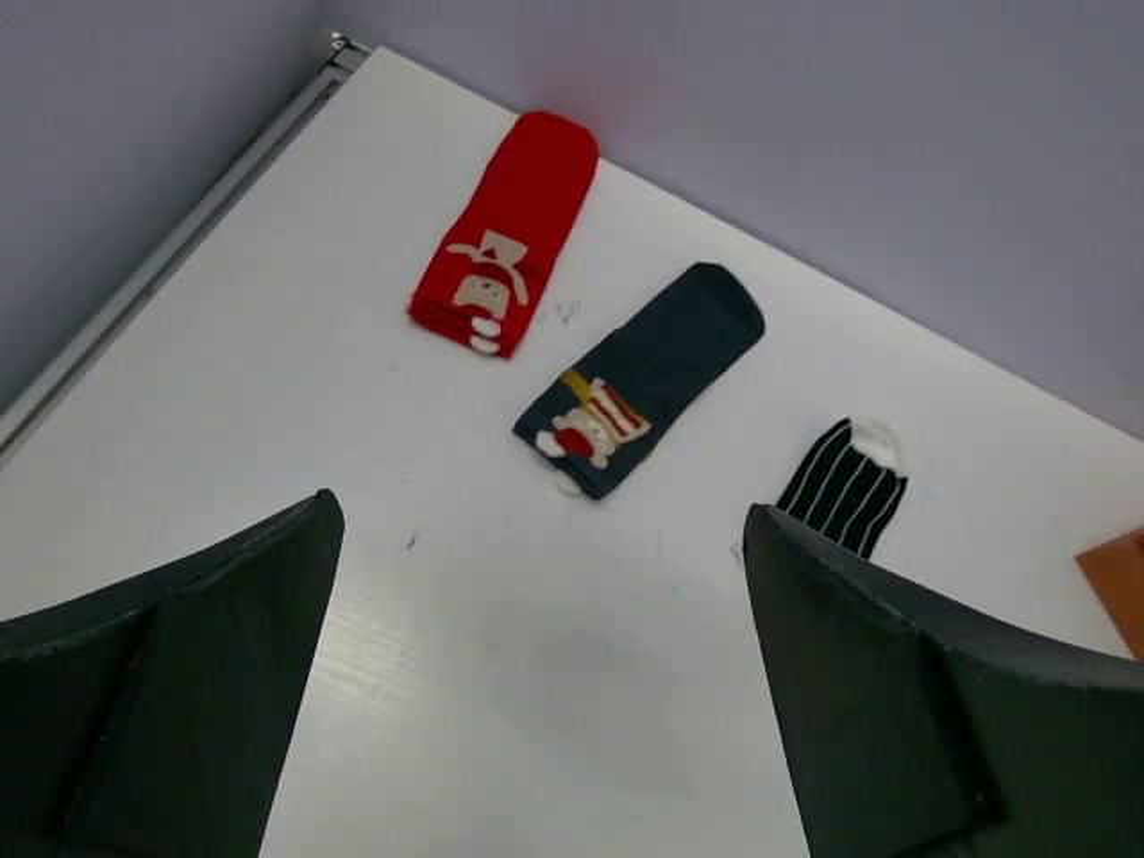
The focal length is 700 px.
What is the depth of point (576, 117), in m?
0.60
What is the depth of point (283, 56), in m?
0.56
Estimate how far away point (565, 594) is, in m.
0.45
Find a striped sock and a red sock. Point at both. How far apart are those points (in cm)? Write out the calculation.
Striped sock: at (844, 492), depth ≈ 52.9 cm
Red sock: at (487, 276), depth ≈ 51.8 cm
Difference in the image plane ≈ 31.4 cm
Depth difference = 52.9 − 51.8 = 1.1 cm
Straight-line distance = √(difference in the image plane² + depth difference²) = √(31.4² + 1.1²) = 31.4 cm
